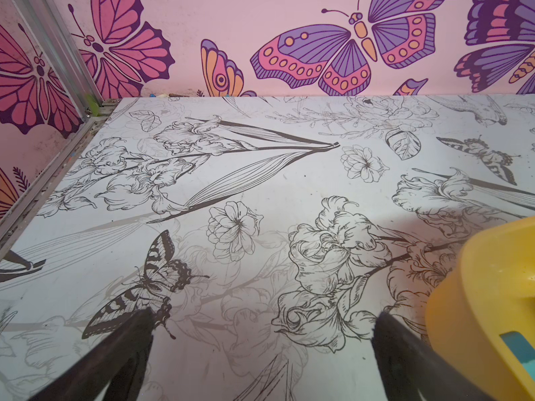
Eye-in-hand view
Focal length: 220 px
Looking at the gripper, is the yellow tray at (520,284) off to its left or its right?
Horizontally, the yellow tray at (520,284) is offset from the gripper to the right.
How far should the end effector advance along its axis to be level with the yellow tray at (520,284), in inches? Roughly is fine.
The along-axis distance from the fingertips to the yellow tray at (520,284) works out to 3in.
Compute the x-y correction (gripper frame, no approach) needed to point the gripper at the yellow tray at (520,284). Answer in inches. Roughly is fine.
The sideways and vertical offset from the gripper's axis to the yellow tray at (520,284) is 8in right and 2in down.
